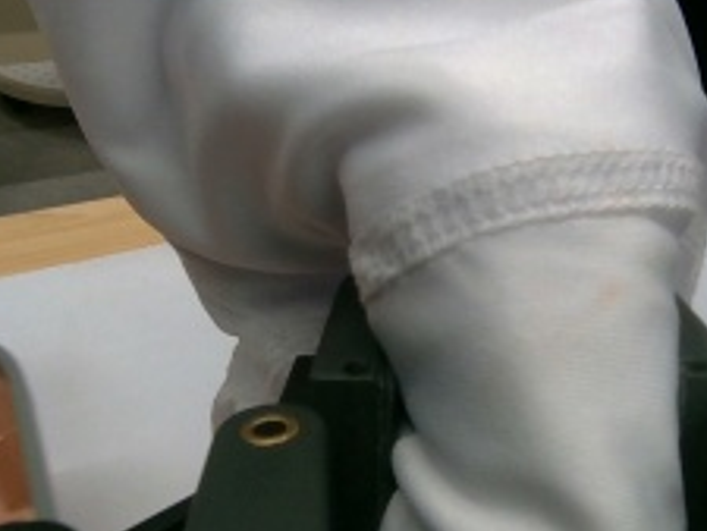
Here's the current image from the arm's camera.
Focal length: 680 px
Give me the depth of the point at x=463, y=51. 0.073 m.
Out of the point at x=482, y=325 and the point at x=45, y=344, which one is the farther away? The point at x=45, y=344.
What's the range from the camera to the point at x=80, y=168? 1.630 m.
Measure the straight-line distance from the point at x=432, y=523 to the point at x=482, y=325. 0.022 m.
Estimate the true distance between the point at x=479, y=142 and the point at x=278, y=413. 0.036 m.
